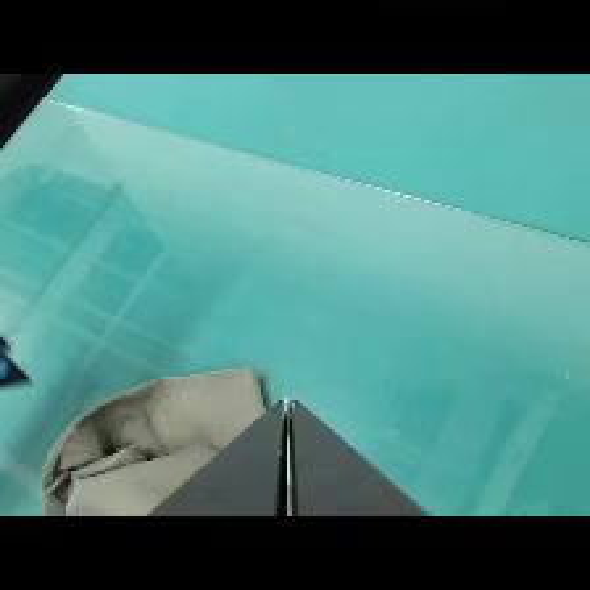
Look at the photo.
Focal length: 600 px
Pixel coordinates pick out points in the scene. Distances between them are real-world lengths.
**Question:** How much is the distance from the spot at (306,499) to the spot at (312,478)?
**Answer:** ~6 millimeters

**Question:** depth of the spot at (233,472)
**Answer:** ~120 millimeters

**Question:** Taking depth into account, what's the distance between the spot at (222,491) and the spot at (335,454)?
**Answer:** ~28 millimeters

